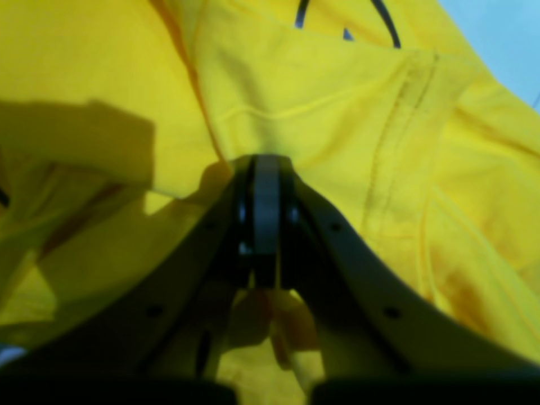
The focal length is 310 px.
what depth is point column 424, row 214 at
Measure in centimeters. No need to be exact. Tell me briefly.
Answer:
Close to 14 centimeters.
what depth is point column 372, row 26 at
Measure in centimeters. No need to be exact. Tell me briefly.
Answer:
Close to 11 centimeters.
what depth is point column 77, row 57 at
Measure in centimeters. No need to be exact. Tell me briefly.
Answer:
Close to 9 centimeters.
